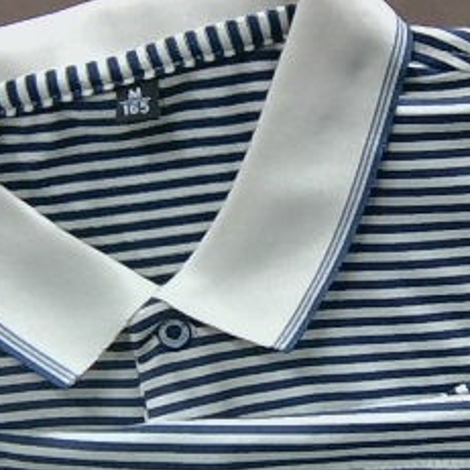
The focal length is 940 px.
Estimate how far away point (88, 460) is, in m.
0.31
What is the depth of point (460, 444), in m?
0.31
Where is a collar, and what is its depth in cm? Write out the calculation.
Pixel: (47, 298)
Edges: (92, 0), (183, 313)
Apparent size = √((183 − 92)² + (313 − 0)²) = 326 px
True size ≈ 10.6 cm
Distance from the camera = focal length × true size / apparent size = 940 × 10.6 / 326 = 30.6 cm
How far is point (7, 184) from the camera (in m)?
0.31
